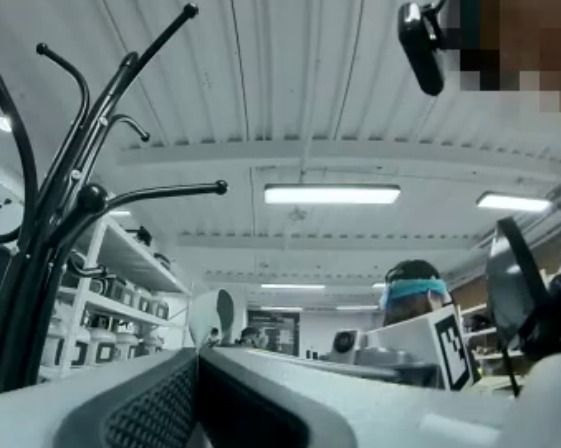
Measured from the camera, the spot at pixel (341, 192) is 216.6 centimetres away.
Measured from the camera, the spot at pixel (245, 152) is 208.5 centimetres away.
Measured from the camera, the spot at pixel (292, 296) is 469.4 centimetres away.
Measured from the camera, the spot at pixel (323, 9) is 122.1 centimetres away.
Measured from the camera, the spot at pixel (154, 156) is 200.4 centimetres away.
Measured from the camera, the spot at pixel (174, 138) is 198.1 centimetres away.
